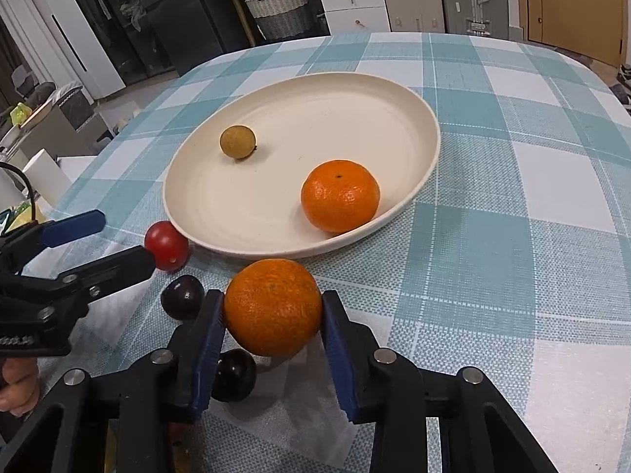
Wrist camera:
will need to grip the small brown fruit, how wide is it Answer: That'd be about 1 inch.
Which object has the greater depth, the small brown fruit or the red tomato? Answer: The small brown fruit is deeper.
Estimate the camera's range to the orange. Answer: 6 inches, roughly.
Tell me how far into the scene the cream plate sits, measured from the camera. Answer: 10 inches, roughly.
